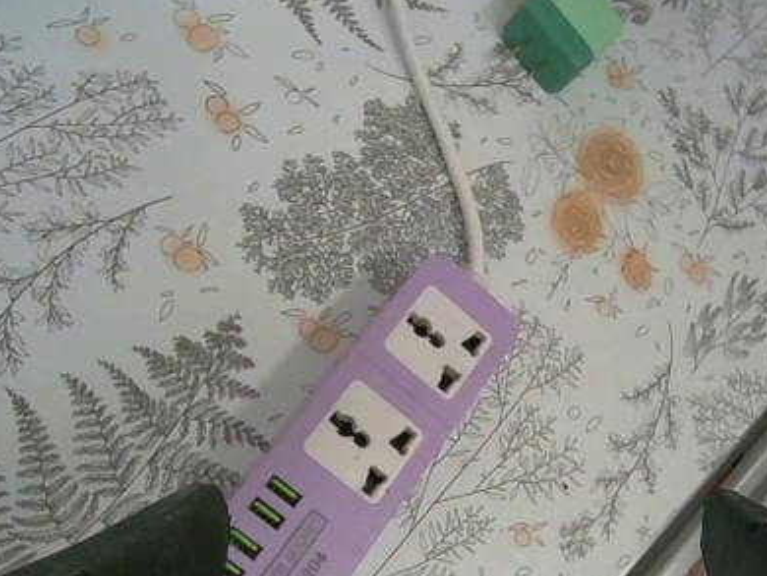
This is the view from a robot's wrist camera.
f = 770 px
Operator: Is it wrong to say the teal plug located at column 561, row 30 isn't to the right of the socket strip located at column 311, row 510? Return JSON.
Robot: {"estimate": "yes"}
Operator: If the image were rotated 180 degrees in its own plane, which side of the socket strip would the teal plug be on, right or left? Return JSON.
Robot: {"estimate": "left"}
